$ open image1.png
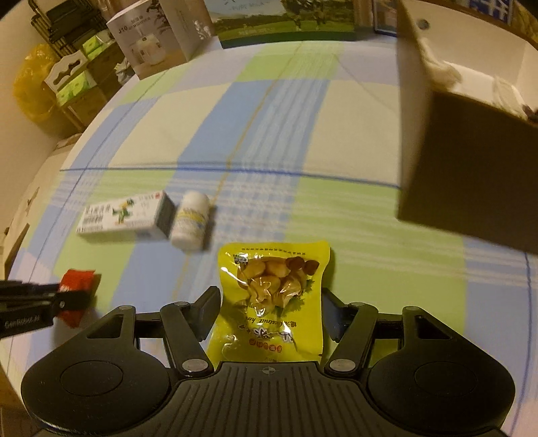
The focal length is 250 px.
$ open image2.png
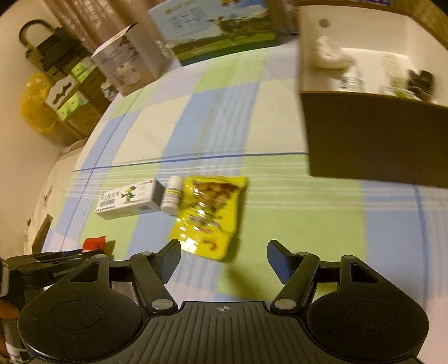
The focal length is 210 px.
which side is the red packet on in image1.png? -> left
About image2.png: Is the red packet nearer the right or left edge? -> left
